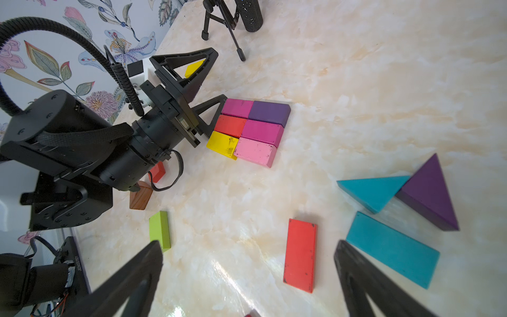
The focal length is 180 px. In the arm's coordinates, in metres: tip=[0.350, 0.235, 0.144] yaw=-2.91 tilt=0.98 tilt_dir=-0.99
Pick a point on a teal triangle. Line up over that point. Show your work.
Teal triangle: pixel (372, 190)
Going straight down, the gripper lands at: (299, 247)
Gap right in the image ≈ 0.077 m
Gap up in the image ≈ 0.046 m
Image right, in the arm's axes = (cos(yaw), sin(yaw)) = (cos(-2.91), sin(-2.91)) = (-0.973, -0.230)
Image up, in the arm's axes = (-sin(yaw), cos(yaw)) = (0.230, -0.973)
Move = gap right · image right + gap up · image up = 0.077 · (-0.973, -0.230) + 0.046 · (0.230, -0.973) = (-0.064, -0.062) m
Goal = tip + move = (0.350, 0.235) + (-0.064, -0.062) = (0.286, 0.173) m
Distance to move = √((-0.064)² + (-0.062)²) = 0.089 m
Already lined up (within 0.02 m)? 0.089 ≥ 0.02, so no
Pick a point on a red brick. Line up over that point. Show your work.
Red brick: pixel (300, 255)
Going straight down, the gripper lands at: (299, 247)
Gap right in the image ≈ 0.000 m
Gap up in the image ≈ -0.007 m
Image right, in the arm's axes = (cos(yaw), sin(yaw)) = (cos(-2.91), sin(-2.91)) = (-0.973, -0.230)
Image up, in the arm's axes = (-sin(yaw), cos(yaw)) = (0.230, -0.973)
Move = gap right · image right + gap up · image up = 0.000 · (-0.973, -0.230) + (-0.007) · (0.230, -0.973) = (-0.002, 0.007) m
Goal = tip + move = (0.350, 0.235) + (-0.002, 0.007) = (0.348, 0.242) m
Distance to move = √((-0.002)² + 0.007²) = 0.007 m
Already lined up (within 0.02 m)? 0.007 < 0.02, so yes
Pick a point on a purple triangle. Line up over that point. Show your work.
Purple triangle: pixel (429, 192)
Going straight down, the gripper lands at: (299, 247)
Gap right in the image ≈ 0.114 m
Gap up in the image ≈ 0.041 m
Image right, in the arm's axes = (cos(yaw), sin(yaw)) = (cos(-2.91), sin(-2.91)) = (-0.973, -0.230)
Image up, in the arm's axes = (-sin(yaw), cos(yaw)) = (0.230, -0.973)
Move = gap right · image right + gap up · image up = 0.114 · (-0.973, -0.230) + 0.041 · (0.230, -0.973) = (-0.101, -0.066) m
Goal = tip + move = (0.350, 0.235) + (-0.101, -0.066) = (0.249, 0.169) m
Distance to move = √((-0.101)² + (-0.066)²) = 0.121 m
Already lined up (within 0.02 m)? 0.121 ≥ 0.02, so no
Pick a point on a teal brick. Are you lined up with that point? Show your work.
Teal brick: pixel (392, 248)
Going straight down, the gripper lands at: (299, 247)
Gap right in the image ≈ 0.081 m
Gap up in the image ≈ 0.000 m
Image right, in the arm's axes = (cos(yaw), sin(yaw)) = (cos(-2.91), sin(-2.91)) = (-0.973, -0.230)
Image up, in the arm's axes = (-sin(yaw), cos(yaw)) = (0.230, -0.973)
Move = gap right · image right + gap up · image up = 0.081 · (-0.973, -0.230) + 0.000 · (0.230, -0.973) = (-0.079, -0.019) m
Goal = tip + move = (0.350, 0.235) + (-0.079, -0.019) = (0.271, 0.216) m
Distance to move = √((-0.079)² + (-0.019)²) = 0.081 m
Lined up (within 0.02 m)? 0.081 ≥ 0.02, so no
